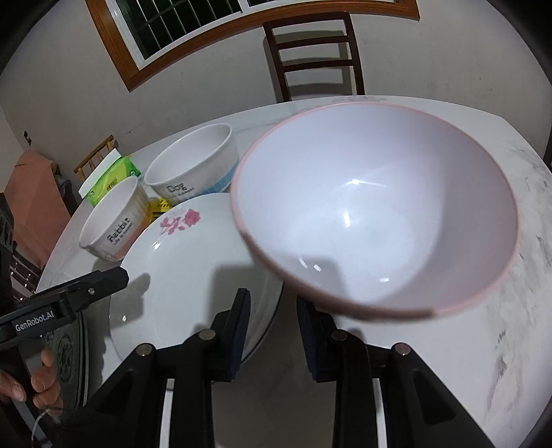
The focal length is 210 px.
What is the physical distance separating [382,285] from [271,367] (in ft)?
0.29

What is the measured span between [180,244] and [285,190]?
0.411 feet

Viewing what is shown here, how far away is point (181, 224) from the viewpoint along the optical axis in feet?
0.67

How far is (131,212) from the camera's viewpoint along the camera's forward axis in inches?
7.40

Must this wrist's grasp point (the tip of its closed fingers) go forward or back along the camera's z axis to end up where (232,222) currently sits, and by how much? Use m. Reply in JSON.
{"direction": "forward", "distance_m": 0.055}

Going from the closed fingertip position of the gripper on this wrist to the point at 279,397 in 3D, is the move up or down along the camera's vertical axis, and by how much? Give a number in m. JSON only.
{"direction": "down", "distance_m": 0.062}

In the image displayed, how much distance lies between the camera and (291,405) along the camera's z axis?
0.323 feet

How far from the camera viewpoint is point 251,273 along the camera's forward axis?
0.16 metres

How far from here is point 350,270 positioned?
0.455ft

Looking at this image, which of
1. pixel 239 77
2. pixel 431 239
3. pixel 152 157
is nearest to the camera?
pixel 431 239

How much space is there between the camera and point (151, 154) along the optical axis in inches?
18.08

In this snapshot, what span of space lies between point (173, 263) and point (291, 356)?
0.14 m

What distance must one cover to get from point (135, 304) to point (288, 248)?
153 mm

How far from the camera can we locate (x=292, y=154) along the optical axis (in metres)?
0.13

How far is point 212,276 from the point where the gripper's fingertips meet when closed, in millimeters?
65

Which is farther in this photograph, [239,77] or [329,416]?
[239,77]

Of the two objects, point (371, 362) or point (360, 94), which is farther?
point (360, 94)

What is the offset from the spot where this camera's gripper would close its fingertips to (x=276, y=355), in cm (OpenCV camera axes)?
(0.2, 3.9, -0.8)

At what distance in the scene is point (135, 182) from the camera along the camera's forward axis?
0.719 ft

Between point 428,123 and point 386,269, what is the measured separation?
4.37 inches

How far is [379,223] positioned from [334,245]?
43 millimetres

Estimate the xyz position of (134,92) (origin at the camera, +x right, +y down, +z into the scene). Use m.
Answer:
(-0.798, -0.845, 0.808)

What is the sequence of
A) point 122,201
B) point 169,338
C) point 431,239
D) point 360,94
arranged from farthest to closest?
1. point 360,94
2. point 122,201
3. point 169,338
4. point 431,239

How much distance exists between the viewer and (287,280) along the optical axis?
0.06 meters

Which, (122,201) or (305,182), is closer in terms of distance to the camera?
(305,182)

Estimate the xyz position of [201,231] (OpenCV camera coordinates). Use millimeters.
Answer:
(-68, -7, 196)

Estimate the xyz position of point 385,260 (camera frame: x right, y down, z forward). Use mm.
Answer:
(81, 16, 135)
